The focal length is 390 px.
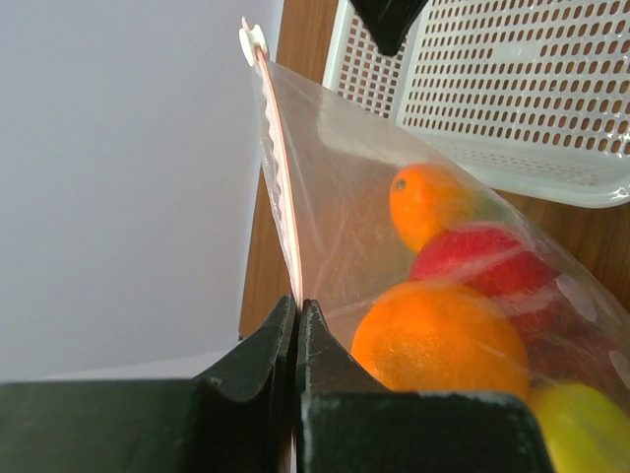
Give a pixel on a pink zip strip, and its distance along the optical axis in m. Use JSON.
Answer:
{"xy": [284, 192], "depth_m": 0.148}

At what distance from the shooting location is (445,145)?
0.452 metres

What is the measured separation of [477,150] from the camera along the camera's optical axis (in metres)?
0.421

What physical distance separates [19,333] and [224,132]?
497mm

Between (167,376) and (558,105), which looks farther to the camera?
(167,376)

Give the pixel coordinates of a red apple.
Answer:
(482, 264)

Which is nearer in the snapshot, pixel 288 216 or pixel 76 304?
pixel 288 216

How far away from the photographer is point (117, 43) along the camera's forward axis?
615mm

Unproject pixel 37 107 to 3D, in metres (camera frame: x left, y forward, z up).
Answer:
(0.430, 0.574, 0.199)

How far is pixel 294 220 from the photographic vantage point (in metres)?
0.147

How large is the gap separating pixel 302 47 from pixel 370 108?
282mm

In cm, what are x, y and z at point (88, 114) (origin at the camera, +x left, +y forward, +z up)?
(37.8, 61.4, 20.2)

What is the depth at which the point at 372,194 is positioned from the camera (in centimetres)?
22.9

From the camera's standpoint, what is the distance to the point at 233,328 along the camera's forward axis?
877mm

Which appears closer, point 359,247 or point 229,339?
point 359,247

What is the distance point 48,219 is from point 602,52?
2.480ft

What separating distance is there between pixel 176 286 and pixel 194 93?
37.5 cm

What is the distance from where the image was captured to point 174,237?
29.42 inches

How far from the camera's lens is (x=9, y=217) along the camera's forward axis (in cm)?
58.5
